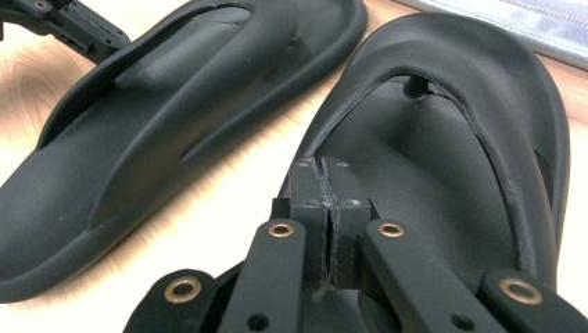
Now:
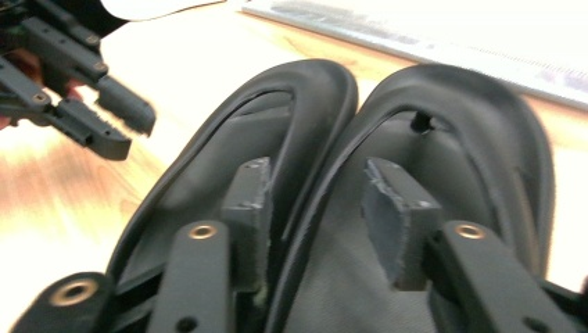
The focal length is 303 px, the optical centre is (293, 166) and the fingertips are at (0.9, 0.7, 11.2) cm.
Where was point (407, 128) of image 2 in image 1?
[399, 92]
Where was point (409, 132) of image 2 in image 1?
[402, 97]
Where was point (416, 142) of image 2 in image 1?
[410, 109]
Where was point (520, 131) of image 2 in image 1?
[532, 97]
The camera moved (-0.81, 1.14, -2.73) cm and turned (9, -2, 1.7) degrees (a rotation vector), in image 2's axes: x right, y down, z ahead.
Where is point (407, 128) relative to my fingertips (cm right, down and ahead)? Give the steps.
In image 1: (399, 92)
Lens distortion: small
Corrected for the turn = (399, 92) rotated by (-9, 2, -1.7) degrees = (407, 137)
Disparity in y = 137 − 128 = 9 px, too small to triangulate
Estimated depth ≈ 17.8 cm
Right of the camera = (x − centre x) × depth ÷ focal length = (407 − 293) × 17.8 ÷ 303 = 6.7 cm
Down from the camera = (y − centre y) × depth ÷ focal length = (128 − 166) × 17.8 ÷ 303 = -2.2 cm
Offset = (right, down, depth) − fingertips = (6.7, -2.2, 17.8) − (0.9, 0.7, 11.2) = (5.8, -2.9, 6.6) cm
Between the fingers? no
